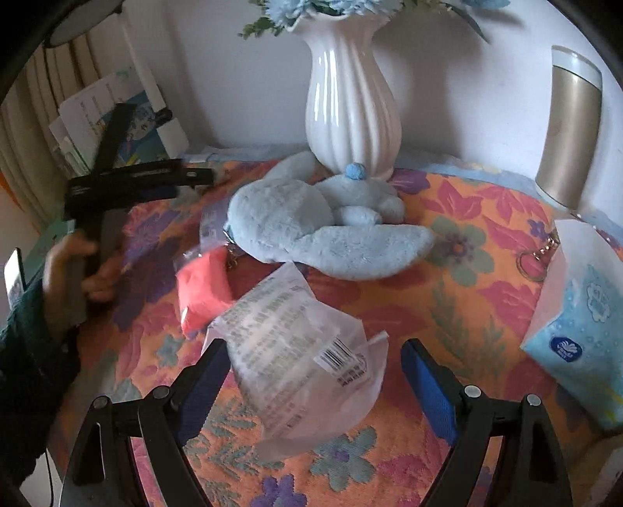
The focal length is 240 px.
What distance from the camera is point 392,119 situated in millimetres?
167

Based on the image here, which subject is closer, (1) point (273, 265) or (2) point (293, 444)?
(2) point (293, 444)

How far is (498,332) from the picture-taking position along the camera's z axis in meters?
0.111

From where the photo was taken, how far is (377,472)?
8.4cm

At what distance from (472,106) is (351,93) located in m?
0.172

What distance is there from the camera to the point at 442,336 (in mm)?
120

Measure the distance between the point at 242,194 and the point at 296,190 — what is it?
0.034 m

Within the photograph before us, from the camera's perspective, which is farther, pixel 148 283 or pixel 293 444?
pixel 148 283

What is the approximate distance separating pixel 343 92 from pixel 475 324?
19.1 centimetres

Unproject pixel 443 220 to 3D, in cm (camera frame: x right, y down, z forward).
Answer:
(10.6, -4.6, 17.2)

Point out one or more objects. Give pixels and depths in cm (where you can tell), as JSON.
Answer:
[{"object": "gold tumbler", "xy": [567, 129]}, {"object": "white ribbed vase", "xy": [350, 109], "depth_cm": 15.5}, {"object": "red pouch", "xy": [203, 288], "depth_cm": 14.3}, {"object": "blue tissue pack", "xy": [584, 324]}, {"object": "clear plastic bag", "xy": [296, 358]}, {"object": "light blue plush", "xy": [311, 227], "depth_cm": 13.5}]

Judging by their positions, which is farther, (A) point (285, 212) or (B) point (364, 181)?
(B) point (364, 181)

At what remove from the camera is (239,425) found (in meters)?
0.110

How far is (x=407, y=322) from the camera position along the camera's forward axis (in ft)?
0.427

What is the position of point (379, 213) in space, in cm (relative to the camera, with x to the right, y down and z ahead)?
(4.4, -4.3, 15.4)

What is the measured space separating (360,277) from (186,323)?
11.5 centimetres

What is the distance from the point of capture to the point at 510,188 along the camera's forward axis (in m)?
0.180

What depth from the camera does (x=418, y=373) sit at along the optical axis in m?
0.088
